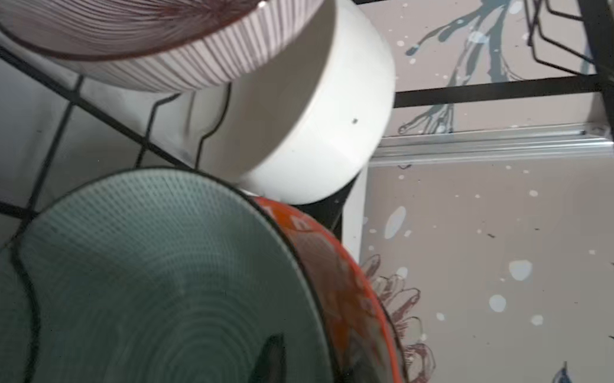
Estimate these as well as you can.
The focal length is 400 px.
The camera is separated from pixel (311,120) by 14.7 cm.
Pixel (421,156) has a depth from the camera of 77.2 cm.
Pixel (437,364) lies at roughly 58.9 cm from the camera.
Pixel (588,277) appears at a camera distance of 57.9 cm.
